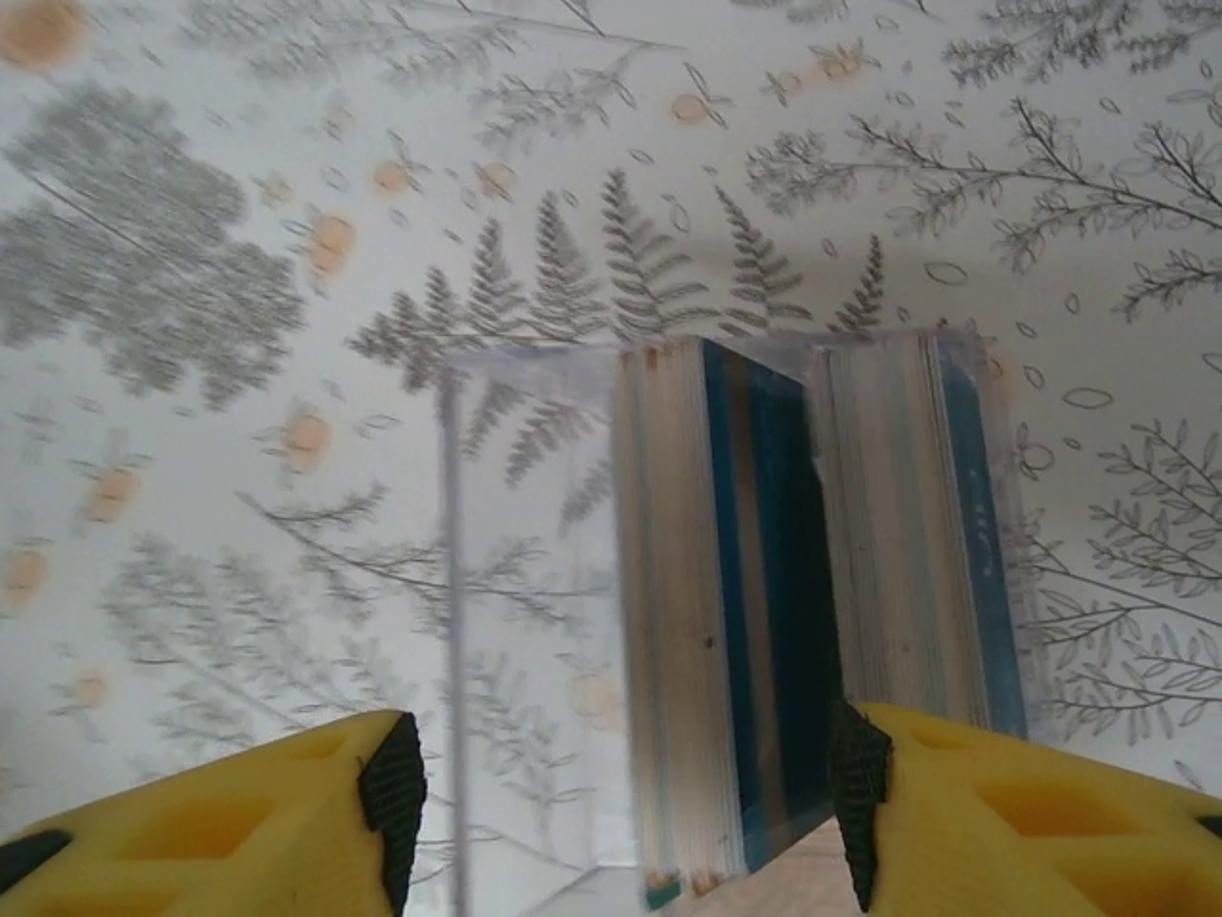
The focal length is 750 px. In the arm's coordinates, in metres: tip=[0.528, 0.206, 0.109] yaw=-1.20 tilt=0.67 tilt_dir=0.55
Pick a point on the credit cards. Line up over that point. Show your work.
Credit cards: pixel (726, 612)
Going straight down, the gripper lands at: (646, 718)
Error right in the image ≈ 0.012 m
Error up in the image ≈ 0.016 m
Image right, in the arm's axes = (cos(yaw), sin(yaw)) = (cos(-1.20), sin(-1.20)) = (0.362, -0.932)
Image up, in the arm's axes = (-sin(yaw), cos(yaw)) = (0.932, 0.362)
Move = error right × image right + error up × image up = 0.012 × (0.362, -0.932) + 0.016 × (0.932, 0.362) = (0.019, -0.005) m
New position = tip + move = (0.528, 0.206) + (0.019, -0.005) = (0.547, 0.201) m
Distance to move = √(0.019² + (-0.005)²) = 0.01965 m
Already lined up (within 0.02 m)? 0.01965 < 0.02, so yes
